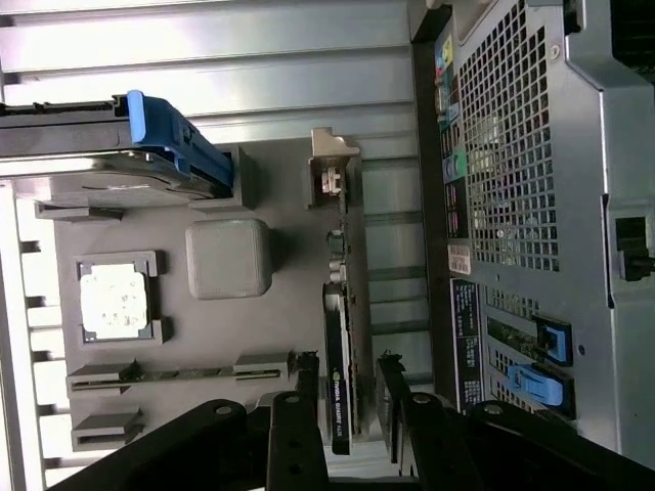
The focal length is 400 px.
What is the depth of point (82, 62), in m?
0.286
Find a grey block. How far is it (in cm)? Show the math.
Location: (228, 255)
Edges: (187, 261), (270, 256)
Span in pixels = √((270 − 187)² + (261 − 256)²) = 83 px
Physical span ≈ 3.0 cm
Distance = focal length × physical span / span in pixels = 400 × 3.0 / 83 = 14.5 cm
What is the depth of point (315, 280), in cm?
28.7
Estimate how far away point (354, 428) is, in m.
0.218
